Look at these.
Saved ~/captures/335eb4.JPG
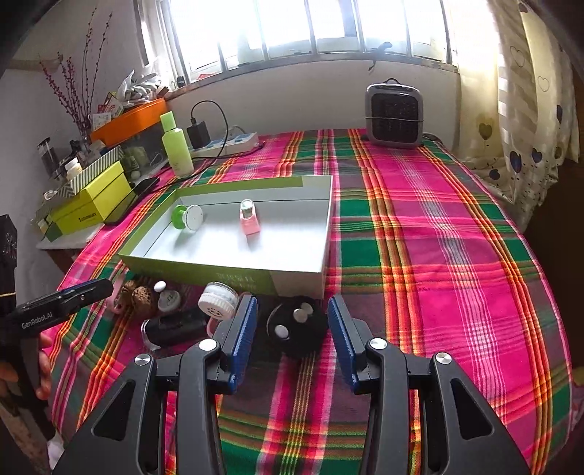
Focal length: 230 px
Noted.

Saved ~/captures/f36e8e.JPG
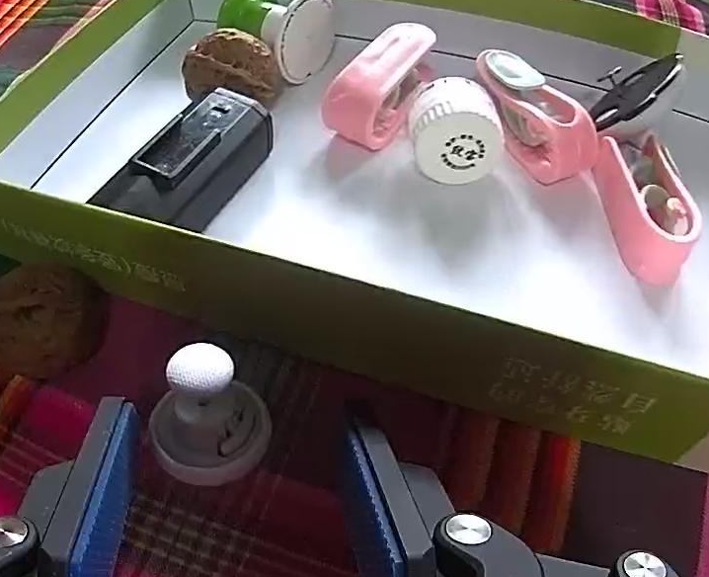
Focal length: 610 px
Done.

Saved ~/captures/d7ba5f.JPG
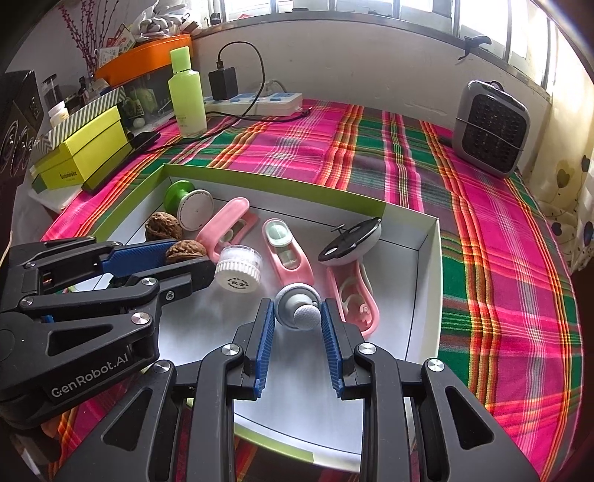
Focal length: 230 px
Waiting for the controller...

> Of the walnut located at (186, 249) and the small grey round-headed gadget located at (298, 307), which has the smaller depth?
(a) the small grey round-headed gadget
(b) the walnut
(a)
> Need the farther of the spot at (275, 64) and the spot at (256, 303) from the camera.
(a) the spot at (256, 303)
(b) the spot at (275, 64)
(b)
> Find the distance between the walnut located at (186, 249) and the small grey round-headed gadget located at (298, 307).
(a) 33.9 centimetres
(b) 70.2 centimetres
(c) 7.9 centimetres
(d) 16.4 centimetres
(c)
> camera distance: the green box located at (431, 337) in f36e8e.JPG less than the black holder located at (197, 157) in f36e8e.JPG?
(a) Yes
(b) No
(a)
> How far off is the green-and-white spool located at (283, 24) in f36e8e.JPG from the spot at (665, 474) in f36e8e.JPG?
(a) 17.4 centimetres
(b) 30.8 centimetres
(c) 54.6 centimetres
(a)
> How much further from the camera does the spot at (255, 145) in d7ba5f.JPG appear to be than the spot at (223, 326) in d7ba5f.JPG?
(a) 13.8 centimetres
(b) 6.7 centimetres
(a)
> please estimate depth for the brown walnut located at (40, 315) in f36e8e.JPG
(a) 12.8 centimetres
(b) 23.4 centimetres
(a)
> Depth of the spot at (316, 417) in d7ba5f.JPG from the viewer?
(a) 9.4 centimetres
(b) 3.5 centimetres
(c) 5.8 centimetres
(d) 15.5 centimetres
(a)
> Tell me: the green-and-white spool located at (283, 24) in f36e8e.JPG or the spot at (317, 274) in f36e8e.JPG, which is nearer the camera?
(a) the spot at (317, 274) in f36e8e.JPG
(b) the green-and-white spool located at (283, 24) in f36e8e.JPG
(a)
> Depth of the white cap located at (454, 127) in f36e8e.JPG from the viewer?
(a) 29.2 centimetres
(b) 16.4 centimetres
(b)
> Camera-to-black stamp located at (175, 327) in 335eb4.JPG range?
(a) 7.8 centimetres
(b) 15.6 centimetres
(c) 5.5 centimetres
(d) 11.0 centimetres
(b)
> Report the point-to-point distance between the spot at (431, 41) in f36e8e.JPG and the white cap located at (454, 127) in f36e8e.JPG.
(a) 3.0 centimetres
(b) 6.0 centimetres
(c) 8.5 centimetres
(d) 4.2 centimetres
(d)
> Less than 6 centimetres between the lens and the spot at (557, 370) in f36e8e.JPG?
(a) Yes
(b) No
(b)
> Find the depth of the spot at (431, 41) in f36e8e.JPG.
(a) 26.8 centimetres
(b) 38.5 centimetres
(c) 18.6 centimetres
(c)
